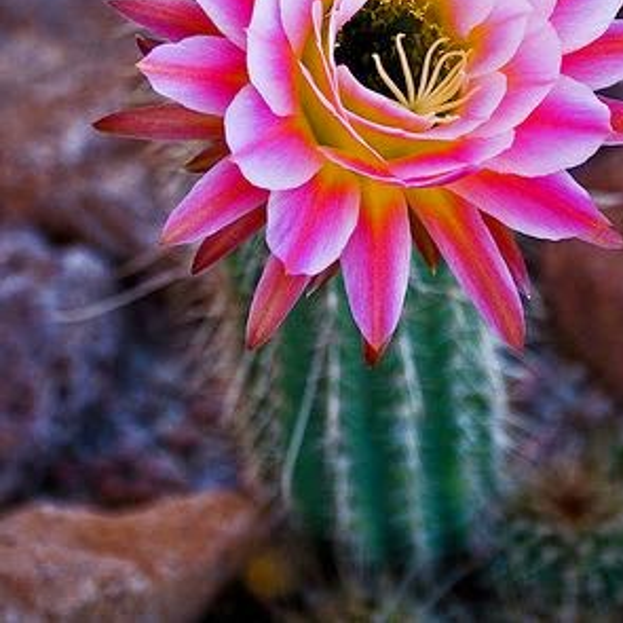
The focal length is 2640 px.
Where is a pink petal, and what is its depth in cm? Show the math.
Pixel: (379, 262)
Endpoints: (374, 349), (383, 186)
Size in pixels = sqrt((383 - 374)^2 + (349 - 186)^2) = 163 px
Physical size: about 3.6 cm
Depth = focal length * physical size / size in pixels = 2640 * 3.6 / 163 = 58.3 cm
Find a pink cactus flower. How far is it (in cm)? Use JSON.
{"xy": [391, 62], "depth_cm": 59.7}
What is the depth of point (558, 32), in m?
0.58
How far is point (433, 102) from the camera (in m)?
0.57
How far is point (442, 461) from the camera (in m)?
0.83
